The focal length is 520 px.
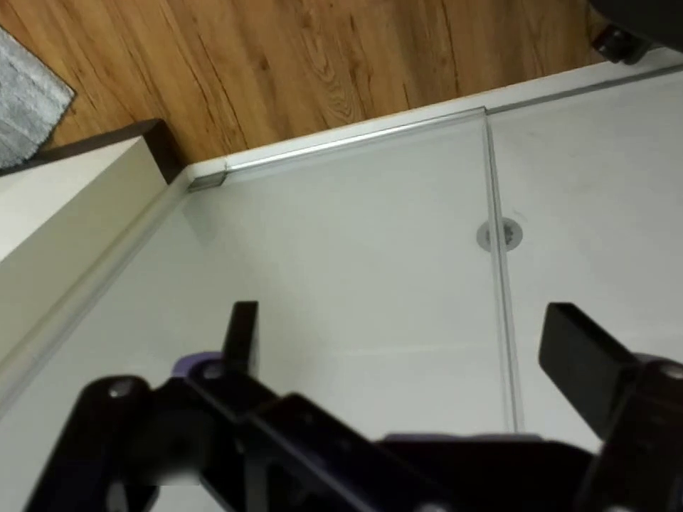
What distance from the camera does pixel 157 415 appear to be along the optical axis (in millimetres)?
106

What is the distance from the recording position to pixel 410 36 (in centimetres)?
128.1

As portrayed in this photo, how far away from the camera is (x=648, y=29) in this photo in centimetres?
61.4

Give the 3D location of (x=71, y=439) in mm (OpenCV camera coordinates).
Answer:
(-48, 33, 90)

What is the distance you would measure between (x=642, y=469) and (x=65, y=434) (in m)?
0.096

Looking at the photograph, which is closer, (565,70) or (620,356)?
(620,356)

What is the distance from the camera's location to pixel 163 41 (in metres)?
1.443

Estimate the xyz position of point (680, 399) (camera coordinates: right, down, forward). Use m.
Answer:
(0.068, 0.029, 0.111)

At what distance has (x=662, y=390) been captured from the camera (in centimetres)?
11.4

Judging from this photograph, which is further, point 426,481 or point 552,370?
point 552,370

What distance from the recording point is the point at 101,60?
151.9 cm

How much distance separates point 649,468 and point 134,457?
86 mm

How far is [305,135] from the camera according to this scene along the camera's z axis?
1517 millimetres

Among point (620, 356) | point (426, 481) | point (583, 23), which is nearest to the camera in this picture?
point (426, 481)

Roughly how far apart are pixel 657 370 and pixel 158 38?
1.578 metres

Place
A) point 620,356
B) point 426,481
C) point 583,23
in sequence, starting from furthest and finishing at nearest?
1. point 583,23
2. point 620,356
3. point 426,481

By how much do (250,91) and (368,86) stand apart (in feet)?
1.119

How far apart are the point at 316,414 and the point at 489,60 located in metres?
1.323

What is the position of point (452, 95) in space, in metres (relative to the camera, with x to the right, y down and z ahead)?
(0.279, -0.405, 1.342)

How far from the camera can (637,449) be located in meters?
0.088

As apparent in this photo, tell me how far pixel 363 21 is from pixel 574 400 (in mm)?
1295

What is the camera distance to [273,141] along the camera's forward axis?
1.556 meters

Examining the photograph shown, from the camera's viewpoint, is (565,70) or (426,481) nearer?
(426,481)
